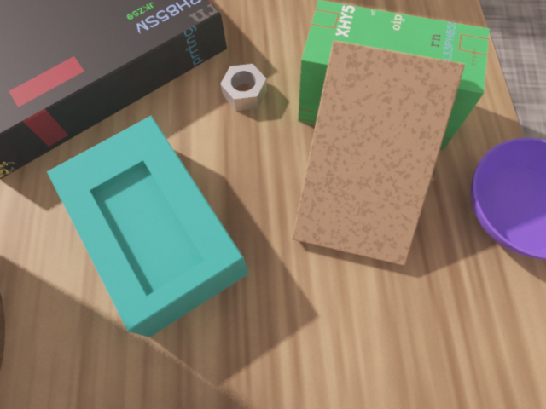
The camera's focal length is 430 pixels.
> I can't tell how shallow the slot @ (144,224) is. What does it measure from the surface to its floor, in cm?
about 0.4 cm
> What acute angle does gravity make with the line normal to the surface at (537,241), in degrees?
about 0°
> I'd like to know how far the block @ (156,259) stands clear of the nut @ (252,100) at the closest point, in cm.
about 3.7 cm
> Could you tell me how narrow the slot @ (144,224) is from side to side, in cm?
about 2.4 cm
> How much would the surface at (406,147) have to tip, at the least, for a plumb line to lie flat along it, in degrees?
about 52°
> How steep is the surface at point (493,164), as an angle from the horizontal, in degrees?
about 57°
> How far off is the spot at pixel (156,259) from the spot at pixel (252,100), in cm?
about 9.0 cm
